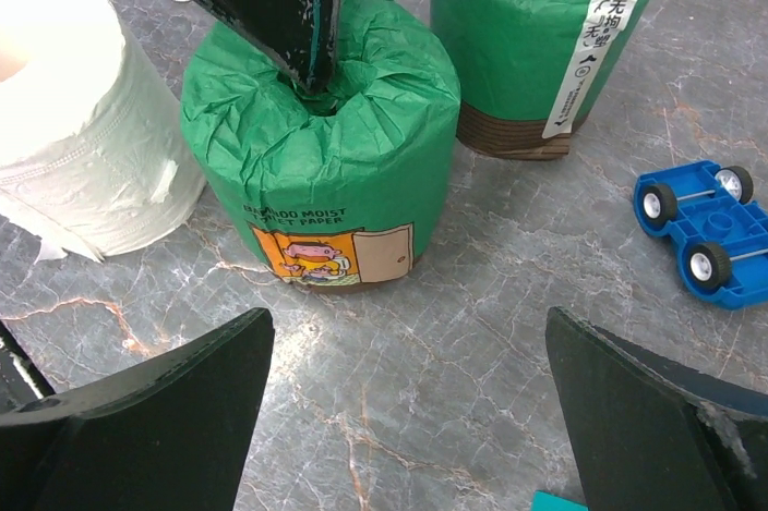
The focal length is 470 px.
**Question:** Sorting the mat-side green roll at (x=327, y=166) and the blue toy car by pixel x in descending order, which comes first, the mat-side green roll at (x=327, y=166) or the blue toy car?
**Answer:** the blue toy car

**Question:** Would telling the robot to swing its gripper rightward in the camera frame send it away from it or toward it, with respect to the blue toy car?
**Answer:** toward it

**Question:** If a crop box centered on the mat-side green roll at (x=327, y=166) were slid until it was centered on the bare white roll at (x=73, y=157), would it slide right or left?
**Answer:** left

**Question:** If a waterline drawn on the image rose steadily from its bottom edge, which of the blue toy car or the bare white roll at (x=73, y=157) would it reach first?
**Answer:** the blue toy car

